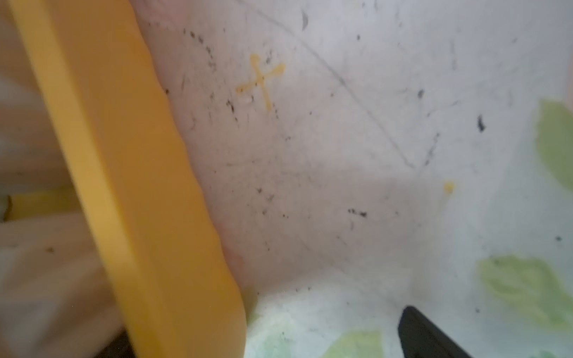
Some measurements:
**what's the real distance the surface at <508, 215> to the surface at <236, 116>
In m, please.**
0.127 metres

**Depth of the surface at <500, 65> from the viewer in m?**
0.099 metres

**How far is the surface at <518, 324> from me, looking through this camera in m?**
0.103 metres

